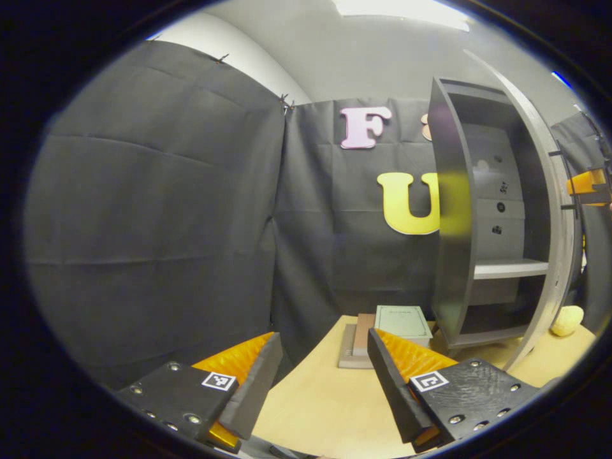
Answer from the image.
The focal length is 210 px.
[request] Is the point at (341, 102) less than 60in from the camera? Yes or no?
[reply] yes
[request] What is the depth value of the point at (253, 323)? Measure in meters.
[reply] about 0.857m
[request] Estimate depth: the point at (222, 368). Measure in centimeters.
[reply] about 8.3cm
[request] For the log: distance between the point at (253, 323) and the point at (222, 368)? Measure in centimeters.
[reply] about 90.3cm
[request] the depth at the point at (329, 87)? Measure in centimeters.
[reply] about 214.7cm
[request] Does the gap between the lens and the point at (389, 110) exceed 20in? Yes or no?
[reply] yes
